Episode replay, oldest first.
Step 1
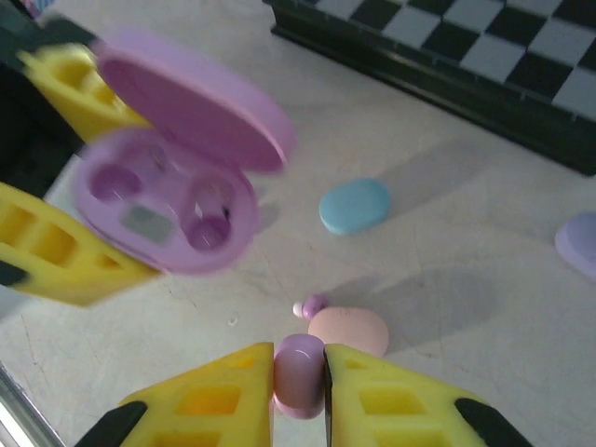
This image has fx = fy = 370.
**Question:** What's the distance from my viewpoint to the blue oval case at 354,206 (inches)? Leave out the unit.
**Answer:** 12.0

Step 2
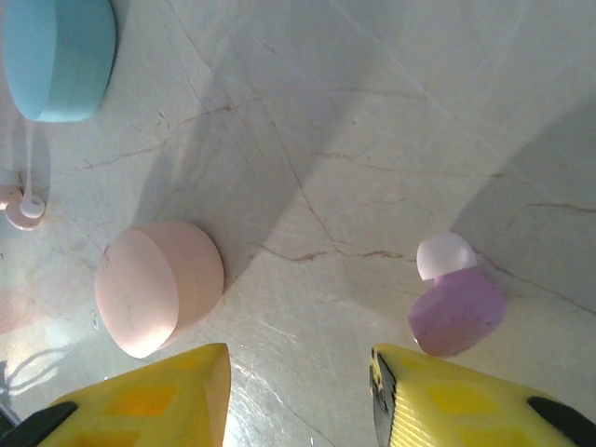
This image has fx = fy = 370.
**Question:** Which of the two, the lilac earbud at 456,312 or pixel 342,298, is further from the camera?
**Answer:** pixel 342,298

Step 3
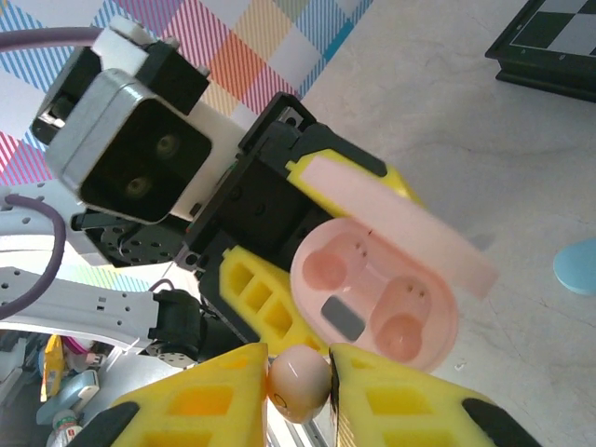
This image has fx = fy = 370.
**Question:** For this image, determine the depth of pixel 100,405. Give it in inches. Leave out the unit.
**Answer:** 29.9

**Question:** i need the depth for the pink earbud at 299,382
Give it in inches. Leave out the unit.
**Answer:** 3.2

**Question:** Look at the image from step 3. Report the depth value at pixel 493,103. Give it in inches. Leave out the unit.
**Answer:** 16.6

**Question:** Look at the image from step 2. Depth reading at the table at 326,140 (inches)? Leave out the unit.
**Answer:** 3.9

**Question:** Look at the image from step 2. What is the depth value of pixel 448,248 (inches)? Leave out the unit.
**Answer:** 3.4

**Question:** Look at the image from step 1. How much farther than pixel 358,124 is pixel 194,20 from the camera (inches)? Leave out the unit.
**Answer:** 3.9

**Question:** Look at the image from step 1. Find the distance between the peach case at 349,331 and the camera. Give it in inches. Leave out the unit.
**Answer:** 10.6

